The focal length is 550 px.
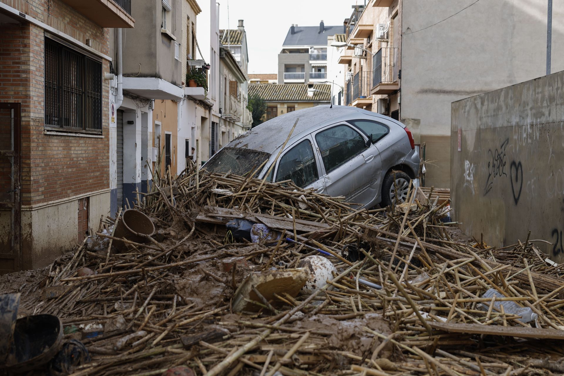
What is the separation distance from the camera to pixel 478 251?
21.5 feet

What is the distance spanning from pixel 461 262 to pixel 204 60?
21.2 meters

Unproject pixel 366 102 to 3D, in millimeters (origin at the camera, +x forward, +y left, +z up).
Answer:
(28875, -4450, 4527)

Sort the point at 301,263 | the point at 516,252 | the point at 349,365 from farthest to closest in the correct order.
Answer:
the point at 516,252
the point at 301,263
the point at 349,365

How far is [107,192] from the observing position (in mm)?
11148

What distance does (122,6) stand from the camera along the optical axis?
11.6 m

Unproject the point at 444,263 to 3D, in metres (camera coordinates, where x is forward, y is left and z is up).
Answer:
(5.53, -1.64, -0.76)

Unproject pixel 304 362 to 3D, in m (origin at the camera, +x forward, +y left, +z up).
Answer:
(3.72, -0.15, -1.18)

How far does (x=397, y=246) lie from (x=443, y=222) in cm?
220

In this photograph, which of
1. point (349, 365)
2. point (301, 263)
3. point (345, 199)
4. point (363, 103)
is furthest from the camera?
point (363, 103)

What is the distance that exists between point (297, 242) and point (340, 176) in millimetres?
3144

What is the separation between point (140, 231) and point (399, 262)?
10.6 ft

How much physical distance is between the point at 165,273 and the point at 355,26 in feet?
96.6

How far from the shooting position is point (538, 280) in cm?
527

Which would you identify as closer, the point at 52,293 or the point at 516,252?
the point at 52,293

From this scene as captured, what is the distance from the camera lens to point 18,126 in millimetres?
7746

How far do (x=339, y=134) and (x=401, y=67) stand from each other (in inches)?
479

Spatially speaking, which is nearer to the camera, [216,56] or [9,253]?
[9,253]

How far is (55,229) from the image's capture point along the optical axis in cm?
856

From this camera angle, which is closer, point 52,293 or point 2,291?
point 52,293

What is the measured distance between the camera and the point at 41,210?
26.5ft

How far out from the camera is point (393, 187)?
10.0 metres

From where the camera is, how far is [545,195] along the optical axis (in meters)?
7.02
